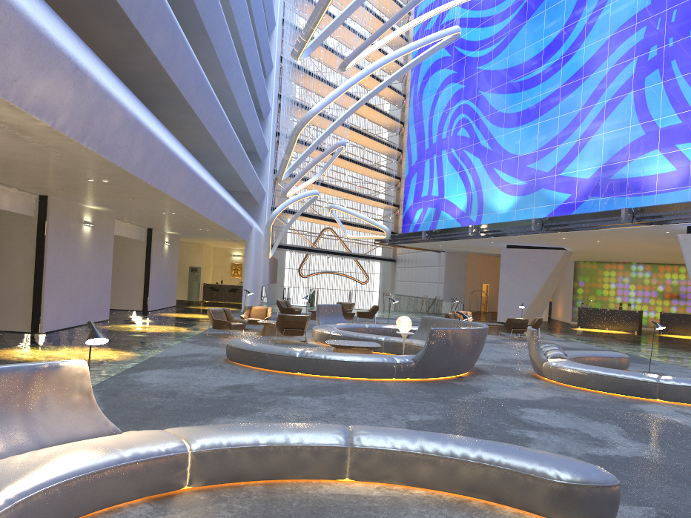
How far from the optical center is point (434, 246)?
41.0m

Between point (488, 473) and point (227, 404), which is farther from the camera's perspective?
point (227, 404)

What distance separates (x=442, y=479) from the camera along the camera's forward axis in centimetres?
541

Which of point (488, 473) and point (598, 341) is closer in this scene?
point (488, 473)

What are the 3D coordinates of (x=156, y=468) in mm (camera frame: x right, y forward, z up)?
(-1425, 4894, -1578)

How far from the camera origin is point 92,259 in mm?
19663

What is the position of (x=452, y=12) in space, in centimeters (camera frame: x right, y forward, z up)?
(617, 3833, 1423)

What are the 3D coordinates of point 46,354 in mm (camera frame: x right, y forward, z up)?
(-5764, 12581, -1843)

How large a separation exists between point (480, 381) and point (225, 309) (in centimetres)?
882

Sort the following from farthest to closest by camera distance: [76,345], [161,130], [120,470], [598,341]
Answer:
[598,341] → [76,345] → [161,130] → [120,470]

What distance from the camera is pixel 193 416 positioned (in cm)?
788

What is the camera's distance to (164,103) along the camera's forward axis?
64.9 feet

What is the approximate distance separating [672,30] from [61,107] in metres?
21.8

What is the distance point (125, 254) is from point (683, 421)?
22569 millimetres

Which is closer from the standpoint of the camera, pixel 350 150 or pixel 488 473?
pixel 488 473

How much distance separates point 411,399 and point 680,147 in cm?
1714

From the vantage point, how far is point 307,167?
30978 millimetres

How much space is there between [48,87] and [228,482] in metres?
5.14

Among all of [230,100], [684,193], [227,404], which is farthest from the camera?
[230,100]

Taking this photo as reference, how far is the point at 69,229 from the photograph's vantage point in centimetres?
1769

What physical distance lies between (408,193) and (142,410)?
3535cm

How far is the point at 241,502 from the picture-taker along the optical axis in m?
5.00

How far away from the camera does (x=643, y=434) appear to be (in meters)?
8.39
